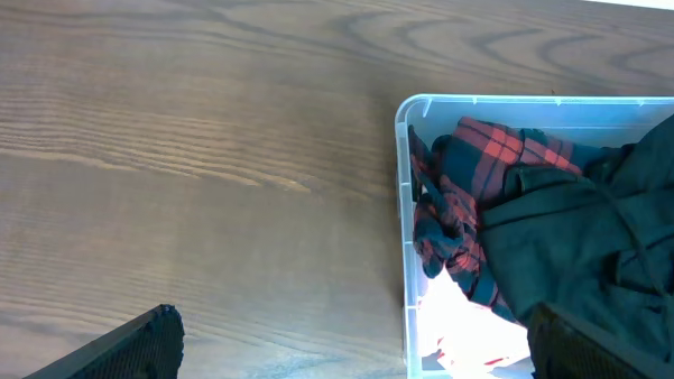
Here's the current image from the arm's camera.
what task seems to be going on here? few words Probably picking clothes from a bin
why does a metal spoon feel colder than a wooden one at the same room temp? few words Metal conducts heat away faster
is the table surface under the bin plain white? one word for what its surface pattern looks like Woodgrain
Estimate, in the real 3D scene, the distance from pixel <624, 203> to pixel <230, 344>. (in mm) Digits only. 410
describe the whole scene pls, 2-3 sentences A clear or pale plastic bin sits on the right side of a brown wood-grain surface, holding a red and navy plaid cloth, a dark green cloth and something white with red marks. The left side of the surface is empty. Two dark gripper fingers show at the bottom edge of the view.
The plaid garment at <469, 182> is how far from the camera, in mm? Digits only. 327
